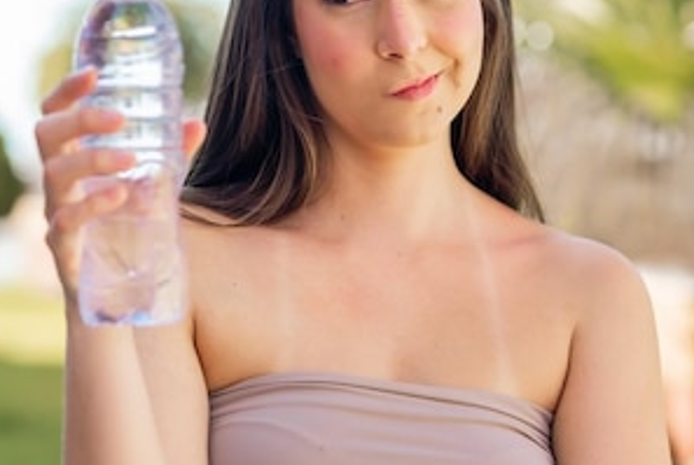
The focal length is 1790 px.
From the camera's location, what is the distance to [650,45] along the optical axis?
727cm

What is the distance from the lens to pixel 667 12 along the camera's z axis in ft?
24.9

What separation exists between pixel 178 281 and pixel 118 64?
0.75ft

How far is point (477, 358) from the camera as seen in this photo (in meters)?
1.92

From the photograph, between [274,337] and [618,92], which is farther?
[618,92]

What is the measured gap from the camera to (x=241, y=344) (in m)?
1.87

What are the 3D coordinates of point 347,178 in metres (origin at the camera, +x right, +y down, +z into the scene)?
(0.00, -0.06, 1.98)

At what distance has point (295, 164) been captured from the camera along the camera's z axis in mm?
1967

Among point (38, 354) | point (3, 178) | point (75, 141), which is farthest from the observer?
point (3, 178)

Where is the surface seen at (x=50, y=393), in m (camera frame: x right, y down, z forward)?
(-2.09, 1.13, 12.78)

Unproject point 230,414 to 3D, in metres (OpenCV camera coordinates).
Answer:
(-0.12, 0.19, 1.84)

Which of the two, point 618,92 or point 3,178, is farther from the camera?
point 3,178

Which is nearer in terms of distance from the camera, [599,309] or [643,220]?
[599,309]

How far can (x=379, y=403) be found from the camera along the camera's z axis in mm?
1861

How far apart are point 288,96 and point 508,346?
0.36m

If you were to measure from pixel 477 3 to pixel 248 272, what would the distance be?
37cm

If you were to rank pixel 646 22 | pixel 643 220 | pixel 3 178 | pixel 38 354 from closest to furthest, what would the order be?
pixel 646 22 < pixel 643 220 < pixel 38 354 < pixel 3 178

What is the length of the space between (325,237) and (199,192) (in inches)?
5.8

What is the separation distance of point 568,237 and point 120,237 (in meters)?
0.71

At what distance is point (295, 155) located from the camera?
1966mm

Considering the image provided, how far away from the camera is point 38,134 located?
142cm

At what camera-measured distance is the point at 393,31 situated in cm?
178

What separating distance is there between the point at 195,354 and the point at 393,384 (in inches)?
8.3
